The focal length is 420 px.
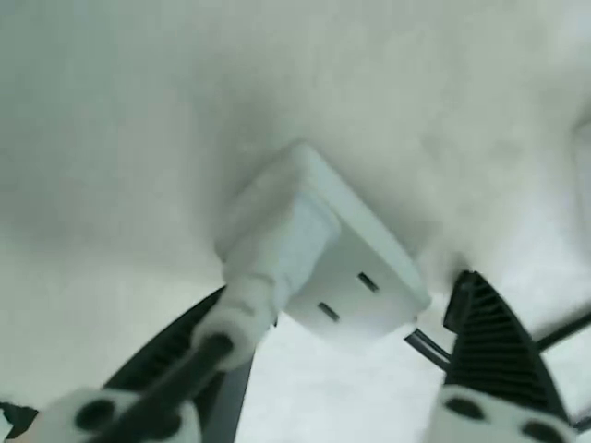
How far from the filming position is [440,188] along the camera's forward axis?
0.106 m

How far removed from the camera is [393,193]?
10.6 centimetres

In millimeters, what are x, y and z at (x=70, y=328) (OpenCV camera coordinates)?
(-69, 31, 122)

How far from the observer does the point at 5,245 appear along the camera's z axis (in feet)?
0.359

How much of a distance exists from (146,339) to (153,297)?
0.016 m

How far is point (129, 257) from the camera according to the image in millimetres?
112

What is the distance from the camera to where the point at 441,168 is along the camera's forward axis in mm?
104

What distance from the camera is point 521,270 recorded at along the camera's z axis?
11.7cm

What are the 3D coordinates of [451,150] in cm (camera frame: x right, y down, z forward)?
(3.5, -1.7, 10.2)

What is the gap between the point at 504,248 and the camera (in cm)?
11.4

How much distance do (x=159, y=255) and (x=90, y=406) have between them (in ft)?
0.153

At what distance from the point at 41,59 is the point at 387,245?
91 mm

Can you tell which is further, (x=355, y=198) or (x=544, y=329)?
(x=544, y=329)

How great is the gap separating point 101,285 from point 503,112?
11.3cm

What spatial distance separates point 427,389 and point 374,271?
5.6cm

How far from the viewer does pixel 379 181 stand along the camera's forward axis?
105 mm

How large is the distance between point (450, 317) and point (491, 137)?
0.164 feet

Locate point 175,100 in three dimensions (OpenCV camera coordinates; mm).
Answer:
(-29, -28, 95)

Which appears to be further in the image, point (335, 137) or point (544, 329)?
point (544, 329)

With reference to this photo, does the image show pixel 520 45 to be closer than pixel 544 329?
Yes

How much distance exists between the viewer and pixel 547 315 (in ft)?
0.410
